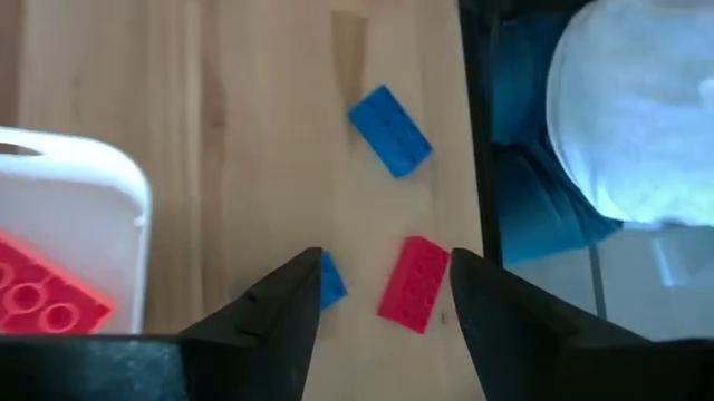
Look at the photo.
Question: If I stand where the camera is, which way do I move my hand to go from the red-orange block at 45,295 to the red block at 415,283, right or left?
Answer: Right

Question: To spot the red-orange block at 45,295 near the end of an edge-to-edge sweep of the photo, should the sweep begin at the left or right edge?
Answer: Right

